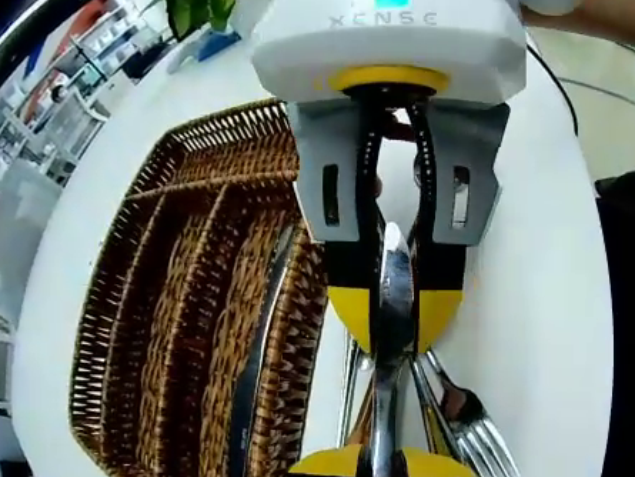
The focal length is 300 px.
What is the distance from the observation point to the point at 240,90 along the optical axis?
1.376 ft

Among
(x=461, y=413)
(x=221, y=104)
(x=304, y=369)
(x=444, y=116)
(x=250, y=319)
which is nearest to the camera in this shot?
(x=444, y=116)

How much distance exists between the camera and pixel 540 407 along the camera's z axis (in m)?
0.120

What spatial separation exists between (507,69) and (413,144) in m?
0.208

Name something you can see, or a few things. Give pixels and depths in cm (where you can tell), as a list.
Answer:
- fork (480, 437): 12.6 cm
- silver table knife (391, 287)
- round white table (540, 300): 15.1 cm
- wicker cutlery tray (169, 300): 25.1 cm

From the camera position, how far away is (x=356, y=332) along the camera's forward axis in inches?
5.91

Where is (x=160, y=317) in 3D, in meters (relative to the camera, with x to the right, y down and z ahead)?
(-0.148, 0.063, 0.246)

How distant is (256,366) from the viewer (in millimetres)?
192

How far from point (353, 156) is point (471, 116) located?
0.050 metres

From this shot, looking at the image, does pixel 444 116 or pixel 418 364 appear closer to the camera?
pixel 444 116

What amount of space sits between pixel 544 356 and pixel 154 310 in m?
0.315

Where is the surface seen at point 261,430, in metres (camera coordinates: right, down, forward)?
(-0.033, 0.092, 0.127)

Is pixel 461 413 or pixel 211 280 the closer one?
pixel 461 413

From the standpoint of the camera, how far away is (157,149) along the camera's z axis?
1.076 ft

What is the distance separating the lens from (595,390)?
0.355 ft

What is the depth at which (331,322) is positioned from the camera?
0.639 feet

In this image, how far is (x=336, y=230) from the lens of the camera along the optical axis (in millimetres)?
134

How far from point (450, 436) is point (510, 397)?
0.044 m
